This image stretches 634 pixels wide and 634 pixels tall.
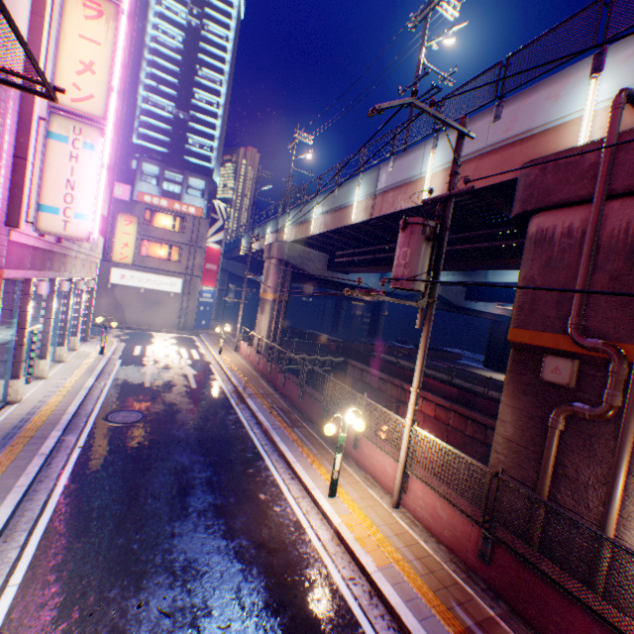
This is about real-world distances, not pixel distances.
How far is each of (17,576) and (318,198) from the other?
66.4 ft

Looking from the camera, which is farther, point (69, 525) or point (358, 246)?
point (358, 246)

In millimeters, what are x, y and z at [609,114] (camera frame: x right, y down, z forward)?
(5851, -4049, 6336)

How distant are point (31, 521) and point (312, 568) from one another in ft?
18.4

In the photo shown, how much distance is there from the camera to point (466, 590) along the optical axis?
601 cm

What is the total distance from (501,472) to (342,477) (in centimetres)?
455

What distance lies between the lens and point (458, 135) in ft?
25.6

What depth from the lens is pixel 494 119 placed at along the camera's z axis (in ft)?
32.0

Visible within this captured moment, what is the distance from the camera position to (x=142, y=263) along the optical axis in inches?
1207

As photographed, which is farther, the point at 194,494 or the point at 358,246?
the point at 358,246

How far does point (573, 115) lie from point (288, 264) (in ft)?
63.0

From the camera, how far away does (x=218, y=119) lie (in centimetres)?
5775

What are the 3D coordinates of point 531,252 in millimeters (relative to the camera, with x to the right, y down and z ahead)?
(5164, -1562, 7633)

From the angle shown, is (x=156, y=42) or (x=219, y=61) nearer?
(x=156, y=42)

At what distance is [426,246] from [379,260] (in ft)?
41.9

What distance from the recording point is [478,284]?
4.67m

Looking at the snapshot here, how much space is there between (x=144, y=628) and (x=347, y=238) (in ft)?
62.4

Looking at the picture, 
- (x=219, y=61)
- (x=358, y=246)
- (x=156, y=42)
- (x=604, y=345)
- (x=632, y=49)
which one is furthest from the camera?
(x=219, y=61)

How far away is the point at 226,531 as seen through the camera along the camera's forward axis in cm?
680

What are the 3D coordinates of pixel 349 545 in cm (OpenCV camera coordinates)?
(68, 484, 672)

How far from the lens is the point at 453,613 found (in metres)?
5.49

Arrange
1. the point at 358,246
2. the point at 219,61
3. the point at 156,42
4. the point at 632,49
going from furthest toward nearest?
the point at 219,61 > the point at 156,42 > the point at 358,246 > the point at 632,49

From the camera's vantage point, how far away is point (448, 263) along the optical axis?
598 inches
